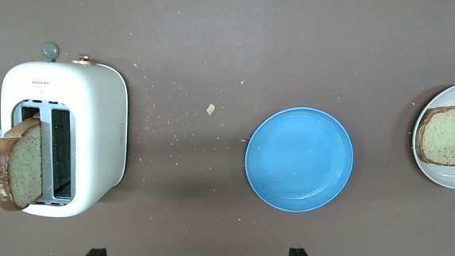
Which side should the gripper move toward to increase its distance from the blue plate at 299,153?
A: left
B: right
A

Given the blue plate at 299,153, is the toaster at 79,95 left or right of it in the image?
A: right
B: left
B

Which way across the photo must the blue plate at 299,153 be dragged so that it reaches the bread slice at 15,160? Select right or left.
A: right
B: left
B

